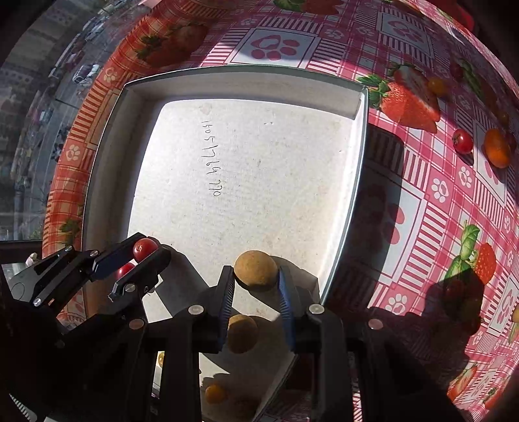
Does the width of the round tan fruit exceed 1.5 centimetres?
yes
